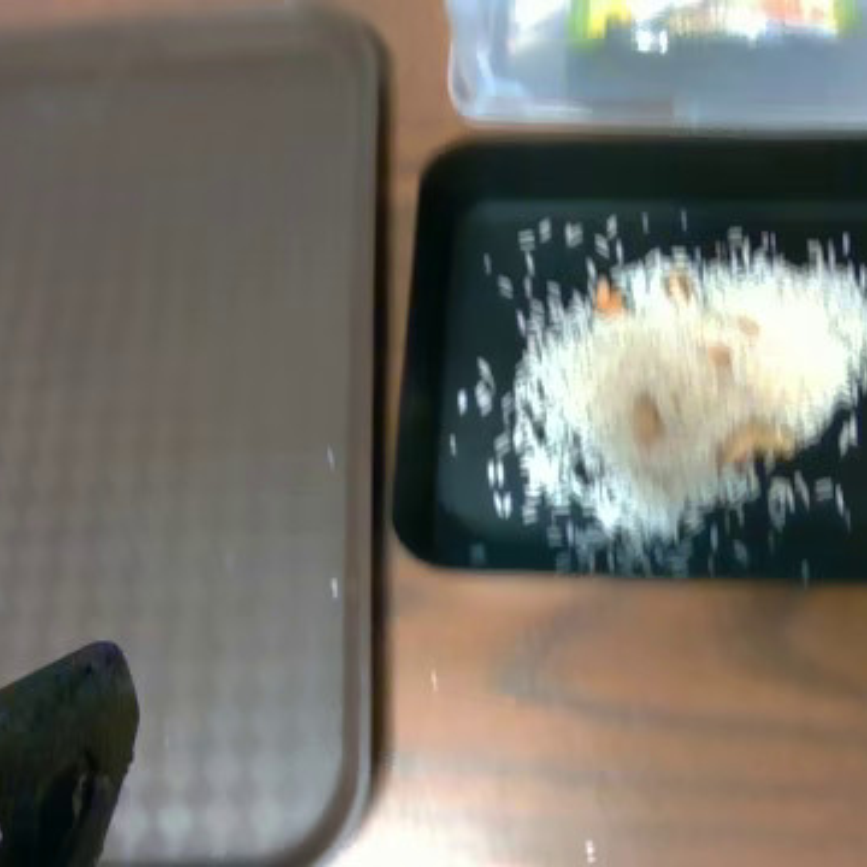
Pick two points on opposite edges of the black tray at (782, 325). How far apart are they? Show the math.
Actual span ~ 18.3 cm
Edges: (776, 576), (787, 140)
Apparent span = sqrt((787 - 776)**2 + (576 - 140)**2) = 436 px
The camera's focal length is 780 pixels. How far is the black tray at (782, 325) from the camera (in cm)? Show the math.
Depth = focal length * actual span / apparent span = 780 * 18.3 / 436 = 32.7 cm
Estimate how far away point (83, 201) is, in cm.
38.4
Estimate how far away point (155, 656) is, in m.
0.319
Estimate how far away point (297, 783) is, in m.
0.302
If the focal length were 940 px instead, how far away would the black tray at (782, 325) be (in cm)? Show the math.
Depth = focal length * actual span / apparent span = 940 * 18.3 / 436 = 39.5 cm
